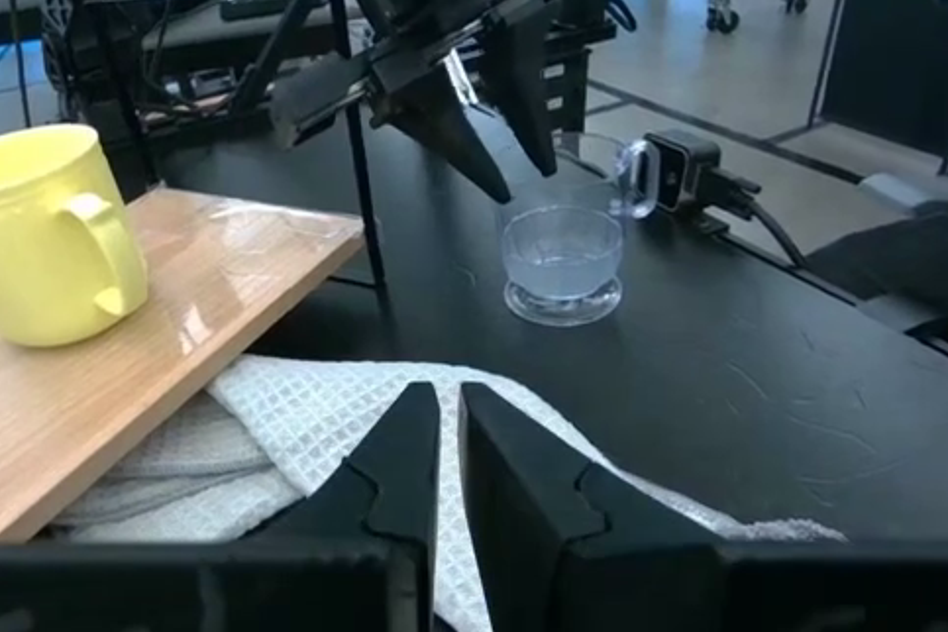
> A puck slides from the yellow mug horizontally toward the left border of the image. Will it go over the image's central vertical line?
no
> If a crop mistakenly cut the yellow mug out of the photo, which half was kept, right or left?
right
